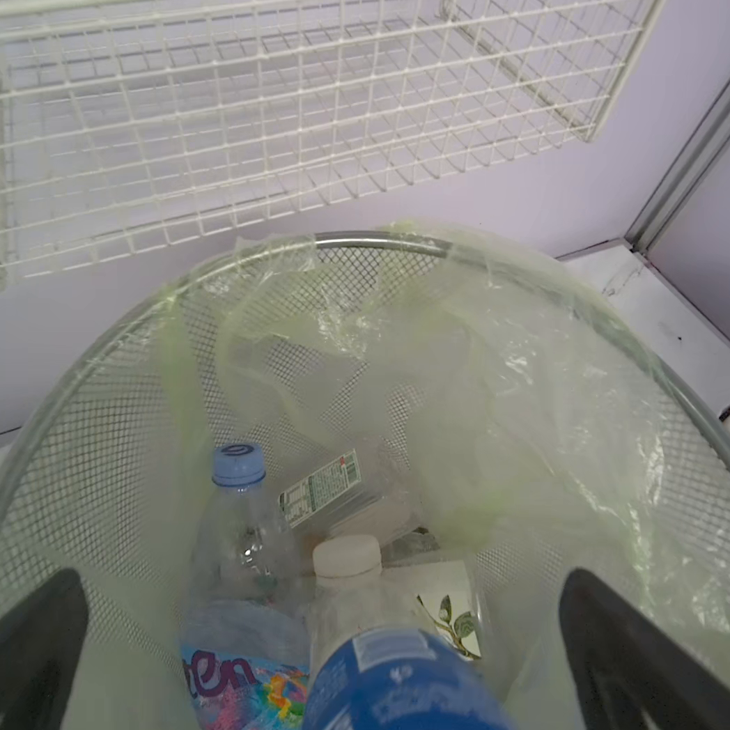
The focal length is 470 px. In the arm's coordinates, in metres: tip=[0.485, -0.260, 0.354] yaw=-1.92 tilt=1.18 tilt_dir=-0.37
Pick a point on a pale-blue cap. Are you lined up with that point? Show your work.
Pale-blue cap: pixel (239, 464)
Where the gripper would land if it went straight down: (304, 720)
Error right in the picture ≈ -0.043 m
Error up in the picture ≈ 0.104 m
Picture right, in the arm's axes = (cos(yaw), sin(yaw)) = (cos(-1.92), sin(-1.92)) = (-0.342, -0.940)
Picture up, in the arm's axes = (-sin(yaw), cos(yaw)) = (0.940, -0.342)
Move = error right × picture right + error up × picture up = -0.043 × (-0.342, -0.940) + 0.104 × (0.940, -0.342) = (0.112, 0.005) m
New position = tip + move = (0.485, -0.260) + (0.112, 0.005) = (0.597, -0.255) m
Distance to move = √(0.112² + 0.005²) = 0.112 m
Lined up (within 0.02 m)? 0.112 ≥ 0.02, so no
